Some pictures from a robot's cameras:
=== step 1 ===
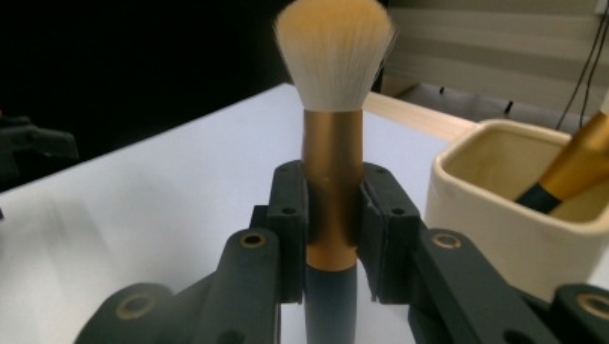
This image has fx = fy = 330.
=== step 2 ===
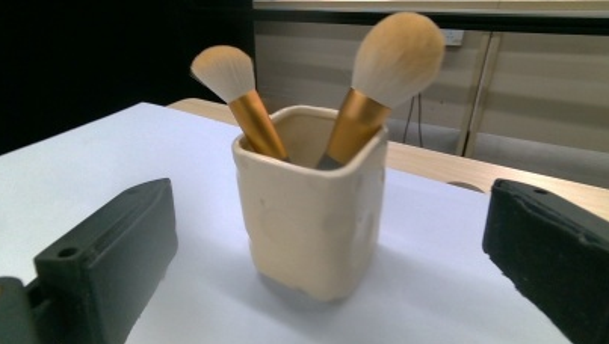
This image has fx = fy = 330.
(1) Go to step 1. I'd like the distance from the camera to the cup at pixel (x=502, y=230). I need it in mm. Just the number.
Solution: 158
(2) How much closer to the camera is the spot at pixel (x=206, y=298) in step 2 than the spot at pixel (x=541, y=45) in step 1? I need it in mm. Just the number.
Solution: 956
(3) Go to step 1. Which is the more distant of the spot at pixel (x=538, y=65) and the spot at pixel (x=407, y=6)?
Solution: spot at pixel (x=407, y=6)
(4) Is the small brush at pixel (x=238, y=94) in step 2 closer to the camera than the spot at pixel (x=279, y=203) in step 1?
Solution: no
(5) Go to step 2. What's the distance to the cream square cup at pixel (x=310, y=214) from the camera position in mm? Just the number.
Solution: 181
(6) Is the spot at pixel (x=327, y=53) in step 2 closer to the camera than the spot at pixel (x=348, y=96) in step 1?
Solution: no
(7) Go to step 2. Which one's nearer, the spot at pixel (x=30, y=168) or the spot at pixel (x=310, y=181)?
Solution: spot at pixel (x=310, y=181)
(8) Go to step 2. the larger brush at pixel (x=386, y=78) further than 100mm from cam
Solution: yes
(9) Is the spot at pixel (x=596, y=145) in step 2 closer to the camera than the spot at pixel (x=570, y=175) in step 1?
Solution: no
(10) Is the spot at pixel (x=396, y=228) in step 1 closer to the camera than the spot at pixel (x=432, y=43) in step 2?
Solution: yes
